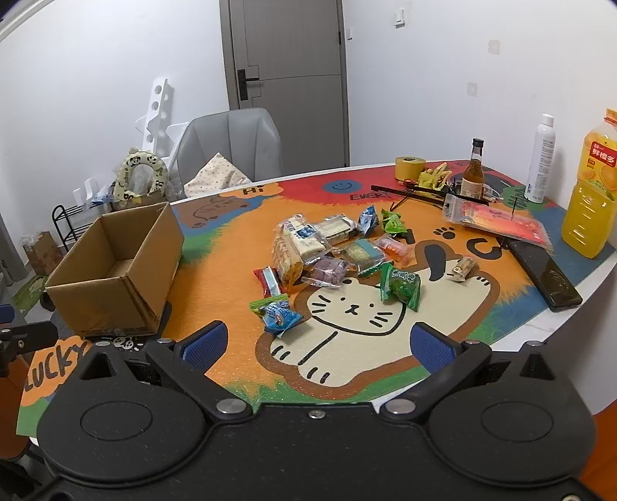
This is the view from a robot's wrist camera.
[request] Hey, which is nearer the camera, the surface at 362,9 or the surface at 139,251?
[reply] That's the surface at 139,251.
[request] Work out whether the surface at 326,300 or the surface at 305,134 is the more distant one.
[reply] The surface at 305,134 is farther.
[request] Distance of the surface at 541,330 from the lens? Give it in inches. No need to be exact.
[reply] Estimated at 11in.
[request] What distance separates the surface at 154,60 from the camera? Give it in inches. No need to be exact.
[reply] That's 57in.
